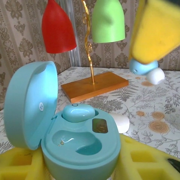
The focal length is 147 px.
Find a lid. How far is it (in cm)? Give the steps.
Position in the image: (30, 105)
Edges: (25, 148), (35, 61)
Span in the image = √((35 - 25)² + (148 - 61)²) = 88 px
Physical span ≈ 3.9 cm
Distance = focal length × physical span / span in the image = 147 × 3.9 / 88 = 6.5 cm
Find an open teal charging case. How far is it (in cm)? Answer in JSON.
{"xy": [82, 146], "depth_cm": 7.2}
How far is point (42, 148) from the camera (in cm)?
6.6
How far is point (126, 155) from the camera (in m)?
0.063
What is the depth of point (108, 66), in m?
0.752
